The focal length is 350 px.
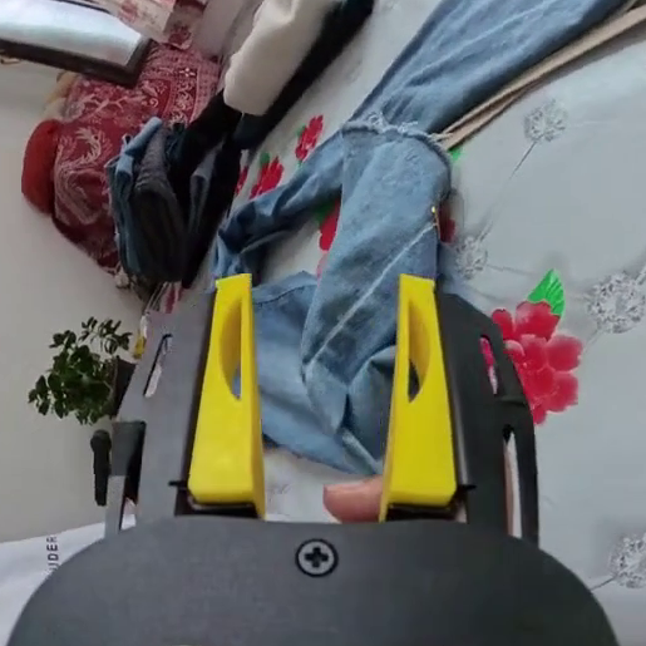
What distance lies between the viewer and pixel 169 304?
3.649ft

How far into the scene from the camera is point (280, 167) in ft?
1.785

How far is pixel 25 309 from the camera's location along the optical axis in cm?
118.0

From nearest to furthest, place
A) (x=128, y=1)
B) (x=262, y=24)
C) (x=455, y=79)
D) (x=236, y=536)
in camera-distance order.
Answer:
(x=236, y=536)
(x=455, y=79)
(x=262, y=24)
(x=128, y=1)

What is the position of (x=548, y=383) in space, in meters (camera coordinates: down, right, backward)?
(0.036, 0.126, -0.173)

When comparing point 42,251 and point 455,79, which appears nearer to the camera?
point 455,79

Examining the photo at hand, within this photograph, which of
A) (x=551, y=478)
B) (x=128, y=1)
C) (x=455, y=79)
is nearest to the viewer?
(x=551, y=478)

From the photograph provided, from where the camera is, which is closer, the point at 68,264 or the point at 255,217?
the point at 255,217

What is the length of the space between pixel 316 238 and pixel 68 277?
146.3cm

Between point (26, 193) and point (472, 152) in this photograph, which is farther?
point (26, 193)

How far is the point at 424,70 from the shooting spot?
26.2 cm

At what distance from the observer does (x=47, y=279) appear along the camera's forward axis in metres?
1.259

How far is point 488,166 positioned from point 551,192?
57 millimetres

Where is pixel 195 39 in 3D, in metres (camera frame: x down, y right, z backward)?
(-1.354, -0.611, -1.267)

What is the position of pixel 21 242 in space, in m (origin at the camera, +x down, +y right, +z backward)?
(-0.328, -1.364, -1.200)

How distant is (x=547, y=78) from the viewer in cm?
17.8

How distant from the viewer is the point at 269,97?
21.03 inches

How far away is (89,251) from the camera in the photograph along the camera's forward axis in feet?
4.554

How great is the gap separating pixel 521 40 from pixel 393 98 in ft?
0.459

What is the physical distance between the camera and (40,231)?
126.3 centimetres

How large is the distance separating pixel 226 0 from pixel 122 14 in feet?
1.647

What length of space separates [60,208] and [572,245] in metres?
1.699

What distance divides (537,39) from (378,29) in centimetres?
28.4
